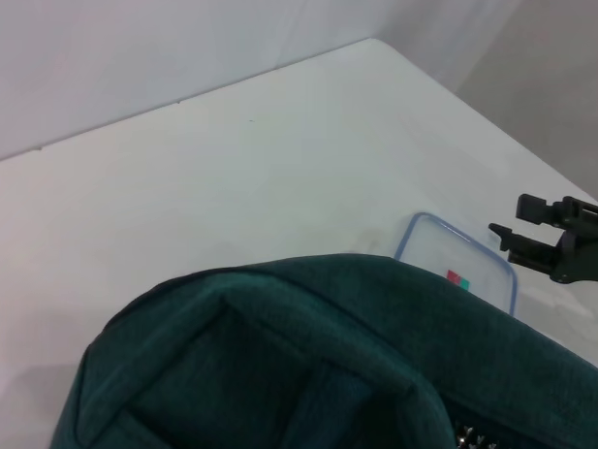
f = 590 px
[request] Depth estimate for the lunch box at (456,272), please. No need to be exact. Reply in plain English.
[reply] The distance from the camera to the lunch box at (456,272) is 51cm.
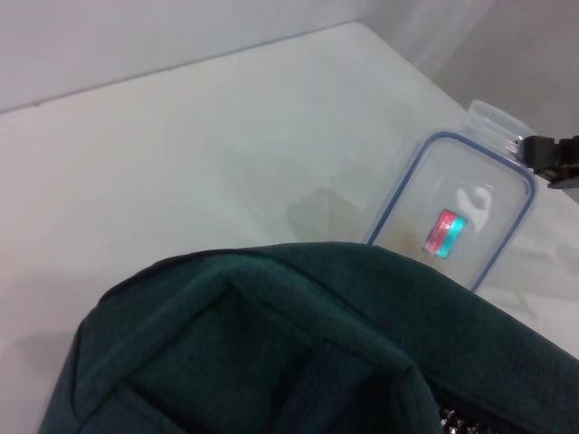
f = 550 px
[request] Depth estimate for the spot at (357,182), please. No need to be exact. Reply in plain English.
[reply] The distance from the camera to the spot at (357,182) is 52cm.
